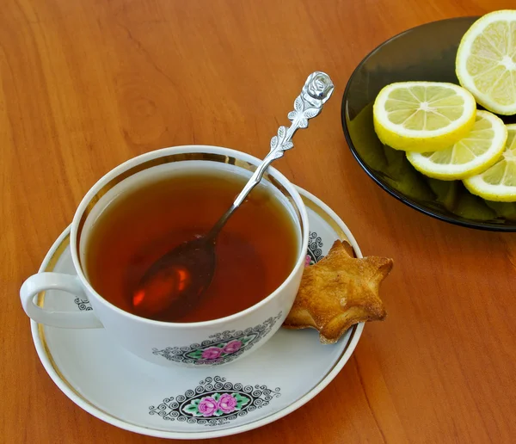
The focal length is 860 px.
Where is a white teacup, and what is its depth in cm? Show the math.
Position in the image: (172, 334)
Edge pixels: (22, 303), (306, 243)
Span in the image = sqrt((306 - 22)^2 + (303 - 243)^2) = 290 px
Actual span: about 11.1 cm
Depth = focal length * actual span / span in the image = 860 * 11.1 / 290 = 32.9 cm
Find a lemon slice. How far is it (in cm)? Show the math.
Position in the image: (423, 115)
Edge pixels: (373, 118), (476, 112)
Span in the image = sqrt((476 - 373)^2 + (118 - 112)^2) = 103 px
Actual span: about 5.2 cm
Depth = focal length * actual span / span in the image = 860 * 5.2 / 103 = 43.4 cm
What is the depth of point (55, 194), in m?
0.431
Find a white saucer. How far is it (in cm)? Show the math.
Position in the image: (188, 387)
Edge pixels: (52, 377), (353, 348)
Span in the image = sqrt((353 - 52)^2 + (377 - 348)^2) = 302 px
Actual span: about 12.2 cm
Depth = focal length * actual span / span in the image = 860 * 12.2 / 302 = 34.7 cm
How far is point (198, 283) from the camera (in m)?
0.362
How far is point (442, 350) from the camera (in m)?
0.376
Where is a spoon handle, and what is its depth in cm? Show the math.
Position in the image: (285, 135)
Edge pixels: (211, 240), (328, 75)
Span in the image = sqrt((328 - 211)^2 + (240 - 75)^2) = 202 px
Actual span: about 9.1 cm
Depth = focal length * actual span / span in the image = 860 * 9.1 / 202 = 38.7 cm
